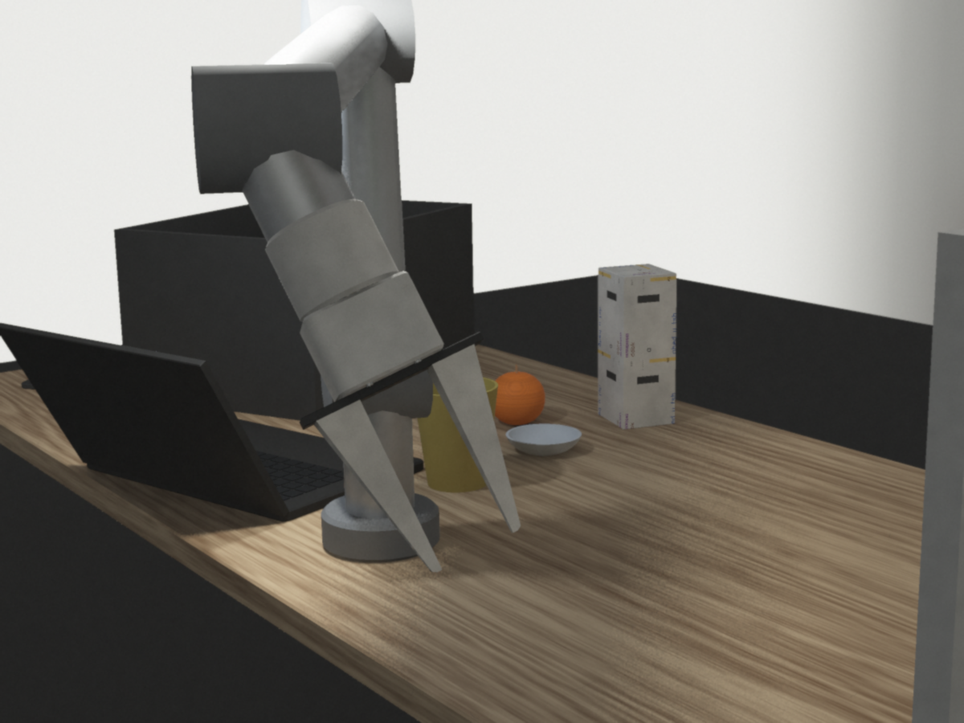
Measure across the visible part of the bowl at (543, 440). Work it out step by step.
Physical size ≈ 7.6 cm
Endpoints: (508, 440), (577, 440)
Apparent size = 577 - 508 = 69 px
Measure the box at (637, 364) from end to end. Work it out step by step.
Physical size ≈ 19.1 cm
Endpoints: (637, 264), (637, 427)
Apparent size = 427 - 264 = 163 px
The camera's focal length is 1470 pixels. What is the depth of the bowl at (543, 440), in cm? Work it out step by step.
Distance = focal length · physical size / apparent size = 1470 · 7.6 / 69 = 161.9 cm
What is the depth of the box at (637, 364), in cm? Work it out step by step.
Distance = focal length · physical size / apparent size = 1470 · 19.1 / 163 = 172.3 cm
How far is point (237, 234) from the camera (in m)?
2.075
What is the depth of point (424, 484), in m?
1.533
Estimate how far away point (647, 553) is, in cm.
132.4
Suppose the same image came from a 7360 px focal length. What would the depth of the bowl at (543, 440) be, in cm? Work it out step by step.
Distance = focal length · physical size / apparent size = 7360 · 7.6 / 69 = 810.7 cm
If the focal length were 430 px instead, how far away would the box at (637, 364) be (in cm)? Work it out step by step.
Distance = focal length · physical size / apparent size = 430 · 19.1 / 163 = 50.4 cm
